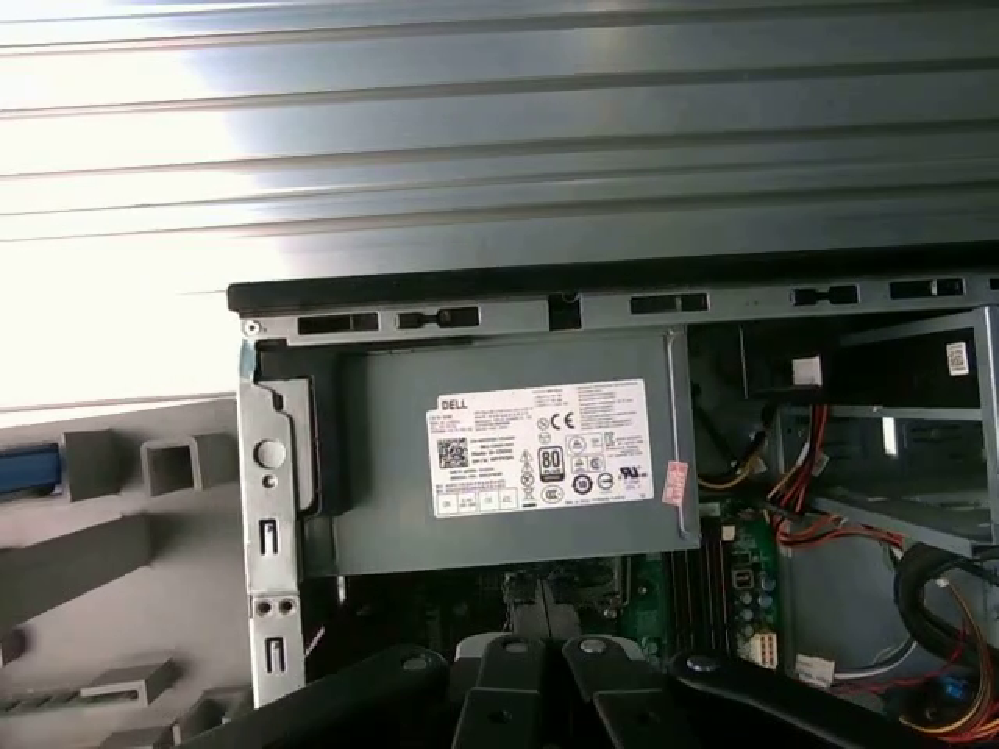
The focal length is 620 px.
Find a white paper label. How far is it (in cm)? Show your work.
Position in the image: (564, 445)
Edge pixels: (430, 458), (648, 440)
Size in pixels = √((648 - 430)² + (458 - 440)²) = 219 px
Physical size ≈ 7.7 cm
Depth = focal length × physical size / size in pixels = 620 × 7.7 / 219 = 21.8 cm
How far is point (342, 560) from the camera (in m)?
0.213
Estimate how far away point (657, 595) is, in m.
0.357
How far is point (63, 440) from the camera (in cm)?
32.3
